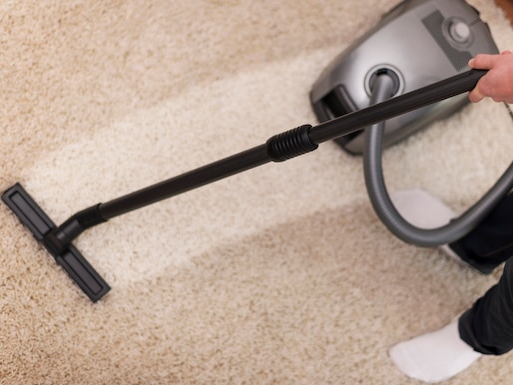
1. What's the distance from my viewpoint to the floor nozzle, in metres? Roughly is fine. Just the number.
1.8
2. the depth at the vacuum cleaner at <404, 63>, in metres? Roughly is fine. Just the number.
1.9
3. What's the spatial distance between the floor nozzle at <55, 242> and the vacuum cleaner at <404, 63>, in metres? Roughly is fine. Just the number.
0.8
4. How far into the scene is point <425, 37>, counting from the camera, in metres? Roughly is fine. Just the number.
1.9
